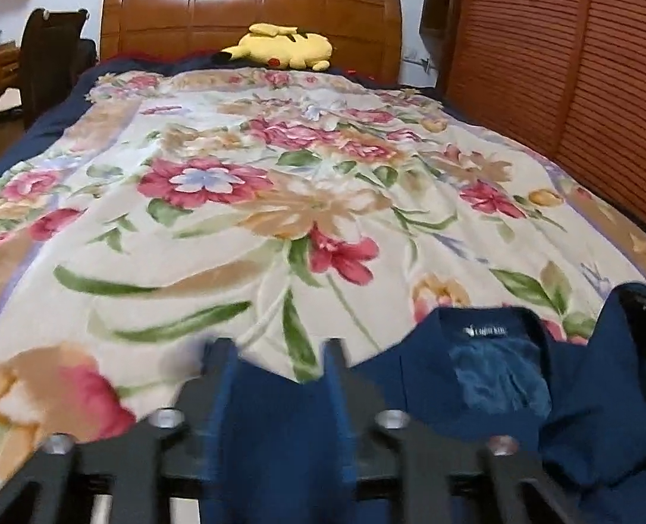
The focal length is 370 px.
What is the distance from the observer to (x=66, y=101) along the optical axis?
85.8 cm

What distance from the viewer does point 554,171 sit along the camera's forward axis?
731mm

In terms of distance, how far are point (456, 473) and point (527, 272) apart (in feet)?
1.527

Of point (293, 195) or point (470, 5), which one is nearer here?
point (293, 195)

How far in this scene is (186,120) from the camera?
77.3 cm

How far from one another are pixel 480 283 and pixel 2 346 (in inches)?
19.76

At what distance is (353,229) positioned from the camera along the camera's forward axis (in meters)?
0.458

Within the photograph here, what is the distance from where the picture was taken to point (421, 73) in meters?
1.779

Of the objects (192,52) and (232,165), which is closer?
(232,165)

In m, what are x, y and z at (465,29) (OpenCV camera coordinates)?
(0.648, -0.994, 1.269)

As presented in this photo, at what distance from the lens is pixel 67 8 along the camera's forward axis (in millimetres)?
1100

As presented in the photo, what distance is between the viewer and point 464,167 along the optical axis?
74.8 centimetres

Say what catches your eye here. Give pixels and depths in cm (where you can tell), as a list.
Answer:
- navy blue jacket (469, 397)
- wooden headboard (248, 5): 131.7 cm
- yellow plush toy (284, 46): 130.1 cm
- dark chair (52, 58): 77.9 cm
- floral blanket (231, 218): 43.3 cm

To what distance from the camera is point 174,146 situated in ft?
1.975

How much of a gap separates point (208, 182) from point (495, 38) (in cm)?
130.3

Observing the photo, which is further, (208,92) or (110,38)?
(110,38)

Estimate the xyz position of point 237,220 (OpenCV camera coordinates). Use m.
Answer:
(-0.103, -0.050, 0.432)

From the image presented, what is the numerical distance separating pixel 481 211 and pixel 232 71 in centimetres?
106.3
